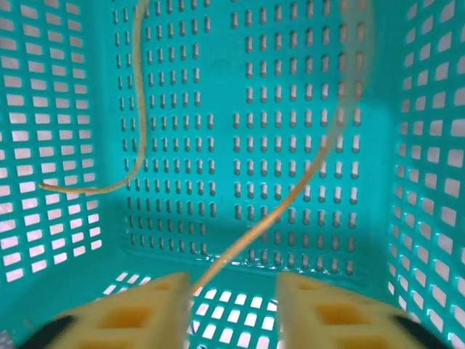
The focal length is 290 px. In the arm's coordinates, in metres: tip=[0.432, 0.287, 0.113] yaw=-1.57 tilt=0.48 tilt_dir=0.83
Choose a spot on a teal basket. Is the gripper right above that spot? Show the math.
Teal basket: pixel (243, 75)
Where the gripper would land: (287, 214)
Error right in the image ≈ -0.028 m
Error up in the image ≈ 0.086 m
Image right, in the arm's axes = (cos(yaw), sin(yaw)) = (cos(-1.57), sin(-1.57)) = (0.001, -1.000)
Image up, in the arm's axes = (-sin(yaw), cos(yaw)) = (1.000, 0.001)
Move = error right · image right + error up · image up = -0.028 · (0.001, -1.000) + 0.086 · (1.000, 0.001) = (0.086, 0.028) m
Goal = tip + move = (0.432, 0.287) + (0.086, 0.028) = (0.518, 0.315) m
Length of the move = √(0.086² + 0.028²) = 0.090 m
Lined up (within 0.02 m)? 0.090 ≥ 0.02, so no
